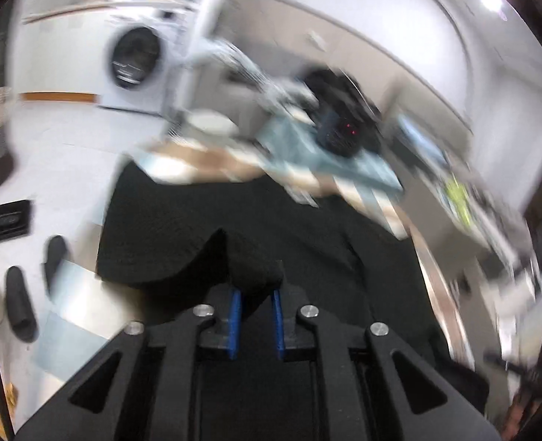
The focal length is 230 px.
Q1. Find the distance between the spot at 200,57 and the camera. Answer in meters. Number only.
A1. 1.11

Q2. Depth check: is the spot at 365,71 in front of the washing machine at 134,62 from the camera's point of view? Write 1 for yes and 0 for no.
A2. 0

Q3. What distance is the spot at 439,119 from the camera at? Answer in meters. Number only.
A3. 2.52

Q4. Which is farther away in this picture, the spot at 418,107 or the spot at 205,33?
A4. spot at 418,107

Q5. What depth would a depth sensor at the camera report for the spot at 225,291? Answer in meters. Number only.
A5. 0.09

Q6. From the camera's point of view, is the spot at 396,168 more than 1 m away? Write 1 for yes and 0 for no.
A6. 1

